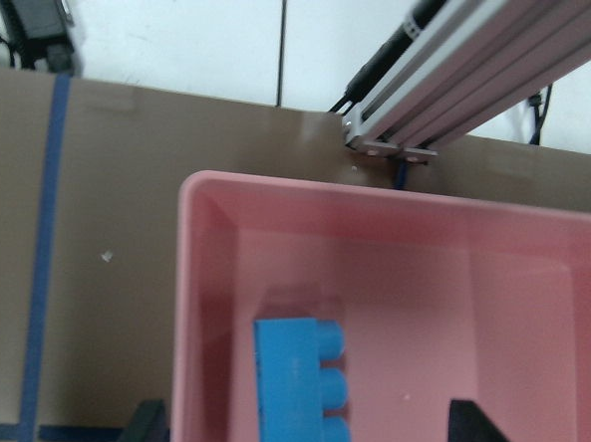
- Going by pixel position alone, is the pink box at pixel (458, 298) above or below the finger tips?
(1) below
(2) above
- 2
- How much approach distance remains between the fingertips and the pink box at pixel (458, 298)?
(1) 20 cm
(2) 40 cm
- 1
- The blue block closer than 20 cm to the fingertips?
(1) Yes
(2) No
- 1
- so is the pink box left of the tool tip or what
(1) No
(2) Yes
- 1
